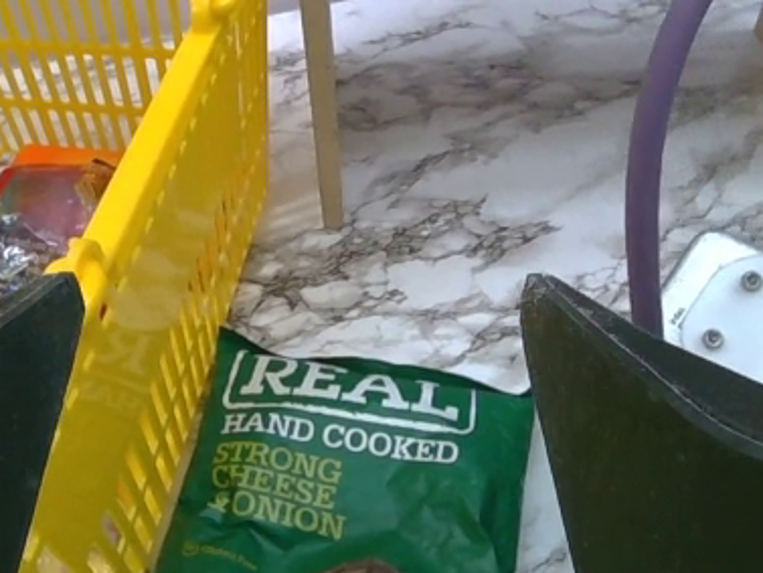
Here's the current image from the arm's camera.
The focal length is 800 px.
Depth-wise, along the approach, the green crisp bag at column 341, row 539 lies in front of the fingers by 3.6 cm.
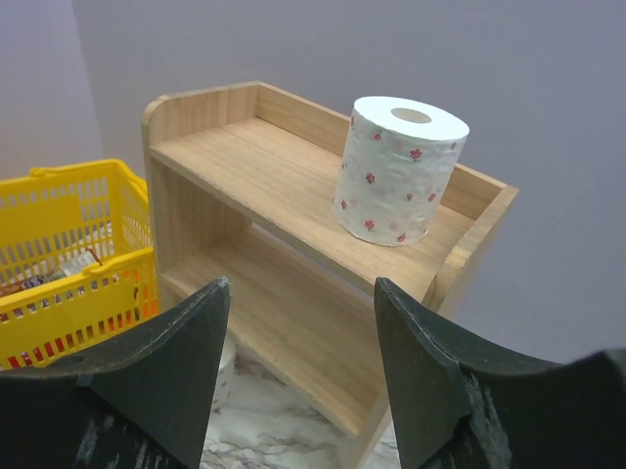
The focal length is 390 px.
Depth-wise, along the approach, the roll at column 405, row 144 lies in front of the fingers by 18.3 cm.
